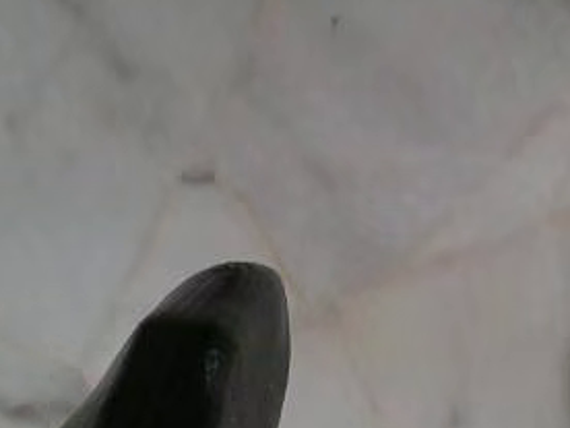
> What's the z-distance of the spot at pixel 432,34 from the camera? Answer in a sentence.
The depth is 72.4 cm.
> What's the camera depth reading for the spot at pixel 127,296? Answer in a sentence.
The camera is 76.9 cm from the spot at pixel 127,296.
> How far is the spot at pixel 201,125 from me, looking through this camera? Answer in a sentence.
I'd say 77.5 cm.
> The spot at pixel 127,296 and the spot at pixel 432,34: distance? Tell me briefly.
Estimated: 35.6 cm.
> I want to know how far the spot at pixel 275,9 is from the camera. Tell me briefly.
About 77.6 cm.
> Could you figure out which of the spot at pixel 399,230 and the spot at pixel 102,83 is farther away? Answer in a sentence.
The spot at pixel 102,83 is further.
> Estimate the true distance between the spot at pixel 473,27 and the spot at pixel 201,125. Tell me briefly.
25.7 cm
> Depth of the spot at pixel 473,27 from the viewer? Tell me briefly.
Close to 71.5 cm.
